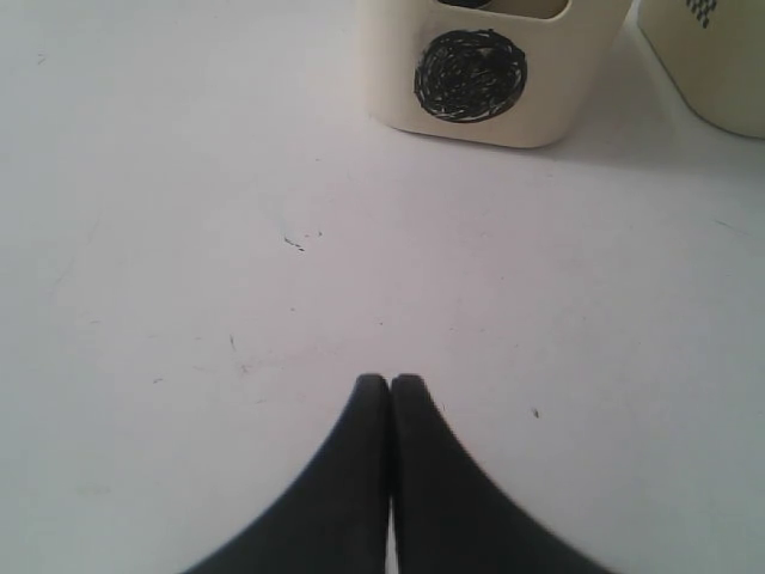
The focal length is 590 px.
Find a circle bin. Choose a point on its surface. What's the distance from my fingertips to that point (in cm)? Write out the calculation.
Where the fingertips would meet: at (388, 417), depth ≈ 12.0 cm
Circle bin: at (490, 72), depth ≈ 26.8 cm
Forward = object depth - fingertip depth = 26.8 - 12.0 = 14.8 cm
Right of the fingertips ≈ 4.8 cm
Down from the fingertips ≈ -11.7 cm
Straight-line distance = sqrt(forward^2 + right^2 + down^2) = sqrt(14.8^2 + 4.8^2 + (-11.7)^2) = 19.5 cm
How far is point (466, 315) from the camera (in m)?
0.246
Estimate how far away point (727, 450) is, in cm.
21.4
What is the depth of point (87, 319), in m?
0.235
